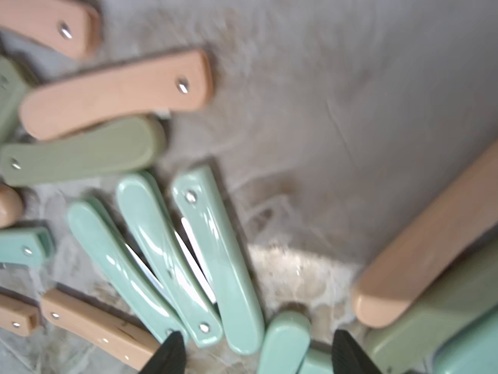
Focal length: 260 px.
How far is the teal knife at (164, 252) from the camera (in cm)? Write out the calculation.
Actual size ≈ 9.6 cm
Opposite edges: (127, 175), (208, 345)
Size in pixels = √((208 - 127)² + (345 - 175)²) = 188 px
Depth = focal length · actual size / size in pixels = 260 · 9.6 / 188 = 13.3 cm
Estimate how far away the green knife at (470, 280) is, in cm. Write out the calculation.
Actual size ≈ 2.2 cm
Opposite edges: (459, 263), (489, 309)
Size in pixels = √((489 - 459)² + (309 - 263)²) = 55 px
Depth = focal length · actual size / size in pixels = 260 · 2.2 / 55 = 10.4 cm
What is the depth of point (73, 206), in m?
0.135
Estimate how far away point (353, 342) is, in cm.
8.5
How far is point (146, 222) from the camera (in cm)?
13.0
